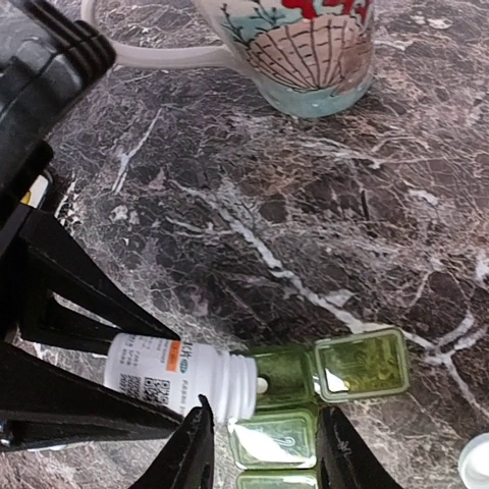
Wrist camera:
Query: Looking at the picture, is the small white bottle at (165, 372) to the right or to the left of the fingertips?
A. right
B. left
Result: B
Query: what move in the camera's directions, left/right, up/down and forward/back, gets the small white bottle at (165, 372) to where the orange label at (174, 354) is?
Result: 2 millimetres to the right, 5 millimetres up, 6 millimetres forward
